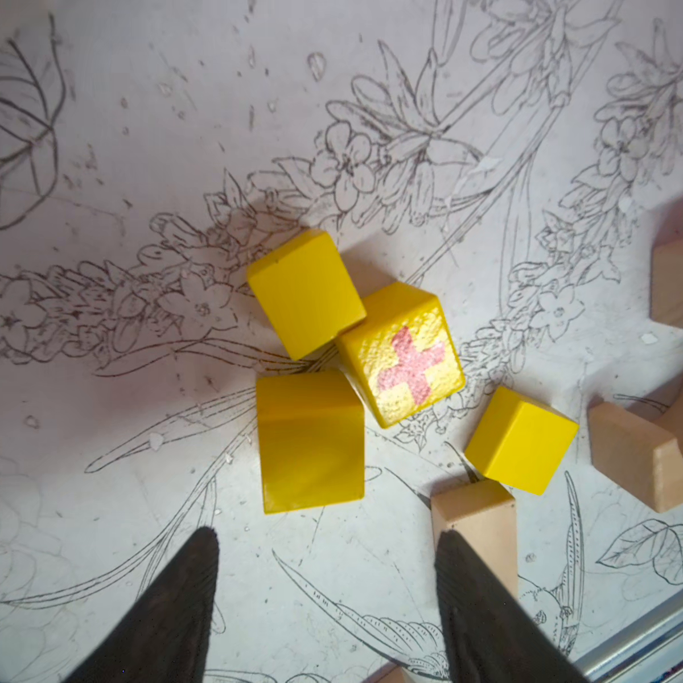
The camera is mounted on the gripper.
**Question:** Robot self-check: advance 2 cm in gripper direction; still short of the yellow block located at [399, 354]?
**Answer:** Yep

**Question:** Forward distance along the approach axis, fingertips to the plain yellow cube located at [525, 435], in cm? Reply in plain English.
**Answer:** The approach depth from the fingertips to the plain yellow cube located at [525, 435] is about 4.8 cm.

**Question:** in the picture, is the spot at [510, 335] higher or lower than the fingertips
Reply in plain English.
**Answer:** The spot at [510, 335] is higher in the picture.

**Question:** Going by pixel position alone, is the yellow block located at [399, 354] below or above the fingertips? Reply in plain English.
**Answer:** The yellow block located at [399, 354] appears above the fingertips in the shot.

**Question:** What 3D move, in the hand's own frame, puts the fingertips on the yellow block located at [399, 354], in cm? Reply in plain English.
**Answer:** In the tool frame, the offset from the fingertips to the yellow block located at [399, 354] is 1.9 cm to the right, 3.5 cm up and 3.1 cm forward.

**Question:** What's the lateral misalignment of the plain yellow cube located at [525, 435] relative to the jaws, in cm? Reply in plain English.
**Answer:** Laterally, the plain yellow cube located at [525, 435] lies away from the gripper tips by 7.2 cm to the right.

